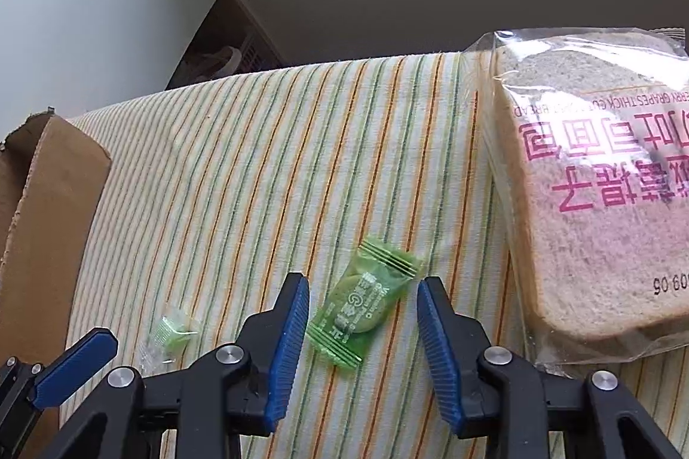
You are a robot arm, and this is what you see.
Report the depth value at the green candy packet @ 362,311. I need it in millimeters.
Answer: Approximately 124 millimeters.
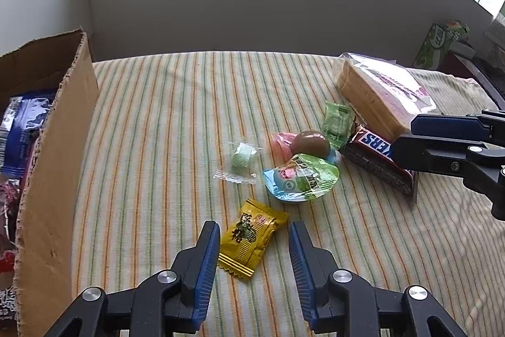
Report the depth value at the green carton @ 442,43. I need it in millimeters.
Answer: Approximately 657 millimeters.
